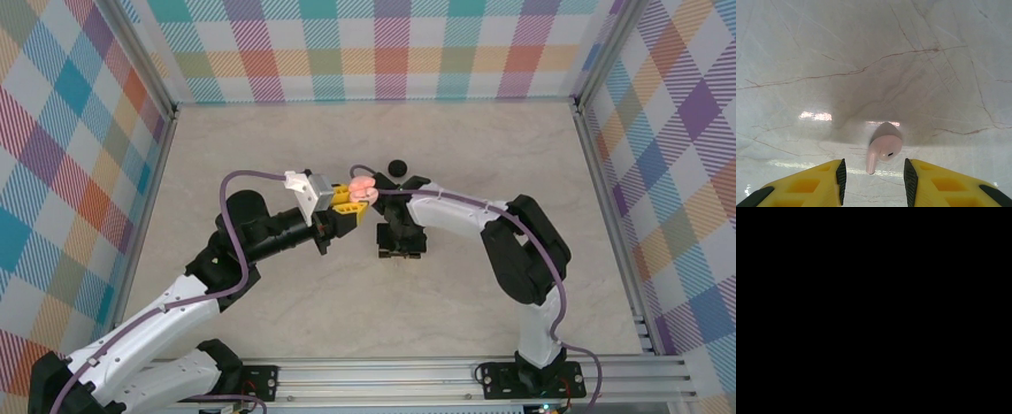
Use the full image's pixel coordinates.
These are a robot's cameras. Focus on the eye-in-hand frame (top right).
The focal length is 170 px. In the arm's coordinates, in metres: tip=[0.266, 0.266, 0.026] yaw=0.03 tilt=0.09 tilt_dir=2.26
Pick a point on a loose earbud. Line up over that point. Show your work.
Loose earbud: pixel (885, 144)
Spot straight below the gripper: (875, 154)
Gap right in the picture: about 0.006 m
Gap up in the picture: about 0.008 m
Picture right, in the arm's axes = (cos(yaw), sin(yaw)) = (cos(0.03), sin(0.03)) = (1.000, 0.030)
Picture up, in the arm's axes = (-sin(yaw), cos(yaw)) = (-0.030, 1.000)
Move = gap right * picture right + gap up * picture up = 0.006 * (1.000, 0.030) + 0.008 * (-0.030, 1.000) = (0.006, 0.008) m
Goal = tip + move = (0.266, 0.266) + (0.006, 0.008) = (0.272, 0.274) m
Length of the move = sqrt(0.006^2 + 0.008^2) = 0.010 m
Lined up before the move (within 0.02 m)? 0.010 < 0.02, so yes
